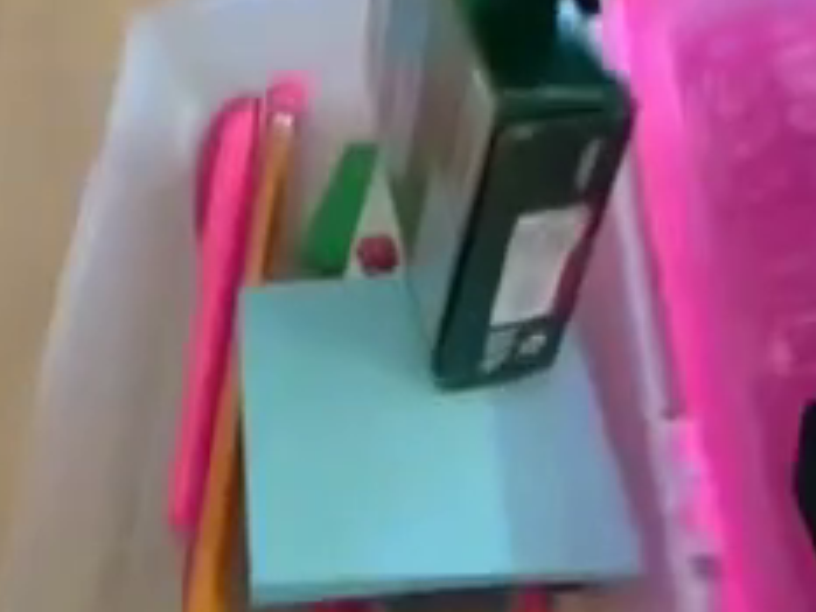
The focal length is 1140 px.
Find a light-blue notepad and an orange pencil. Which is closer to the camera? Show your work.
Light-blue notepad: at (425, 491), depth ~ 23.0 cm
Orange pencil: at (285, 99), depth ~ 33.7 cm
Depths: 23.0 < 33.7
Closer to the camera: light-blue notepad
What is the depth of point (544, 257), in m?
0.216
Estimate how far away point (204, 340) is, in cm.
28.9
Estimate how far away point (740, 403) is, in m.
0.240
